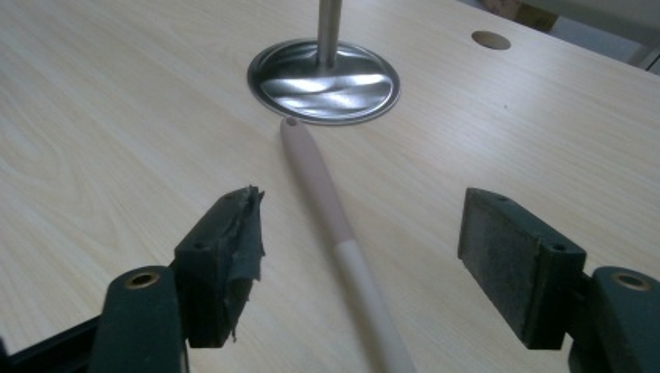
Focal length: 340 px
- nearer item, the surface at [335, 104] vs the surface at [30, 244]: surface at [30, 244]
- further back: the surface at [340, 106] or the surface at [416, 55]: surface at [416, 55]
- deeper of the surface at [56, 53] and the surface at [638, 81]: surface at [638, 81]
